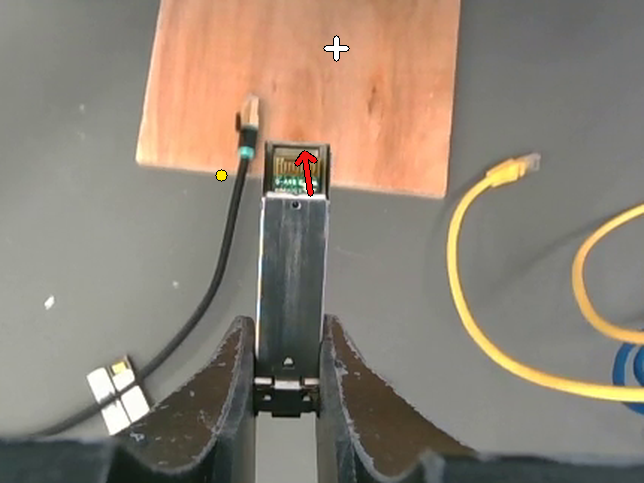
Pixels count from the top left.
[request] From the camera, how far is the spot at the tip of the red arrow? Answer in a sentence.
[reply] The camera sees the spot at the tip of the red arrow at a depth of 124 mm.
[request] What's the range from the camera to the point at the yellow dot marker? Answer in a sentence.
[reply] The point at the yellow dot marker is at a depth of 421 mm.
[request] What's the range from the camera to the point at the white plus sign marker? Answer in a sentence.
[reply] In this image, the depth of the point at the white plus sign marker is roughly 429 mm.
